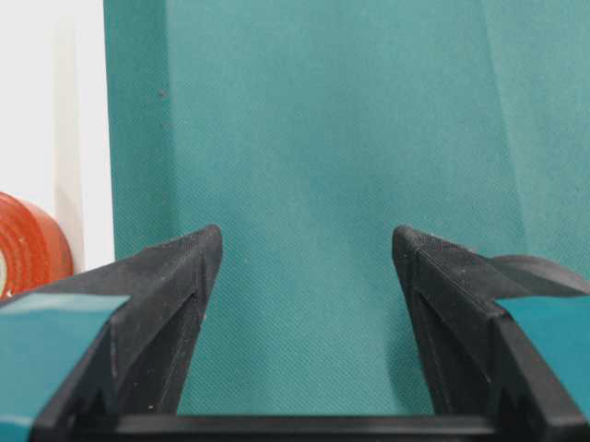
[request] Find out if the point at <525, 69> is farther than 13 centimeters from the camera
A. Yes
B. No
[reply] A
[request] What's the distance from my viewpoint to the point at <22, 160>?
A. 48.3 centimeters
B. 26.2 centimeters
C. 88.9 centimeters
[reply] B
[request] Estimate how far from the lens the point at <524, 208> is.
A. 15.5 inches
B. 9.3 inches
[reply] B
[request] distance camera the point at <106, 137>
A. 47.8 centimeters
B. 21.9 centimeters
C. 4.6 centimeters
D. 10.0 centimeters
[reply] B
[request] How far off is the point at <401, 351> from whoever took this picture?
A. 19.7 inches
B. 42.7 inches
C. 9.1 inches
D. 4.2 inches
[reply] C
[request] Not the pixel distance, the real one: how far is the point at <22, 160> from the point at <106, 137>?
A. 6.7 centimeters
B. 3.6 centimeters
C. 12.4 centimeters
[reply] A
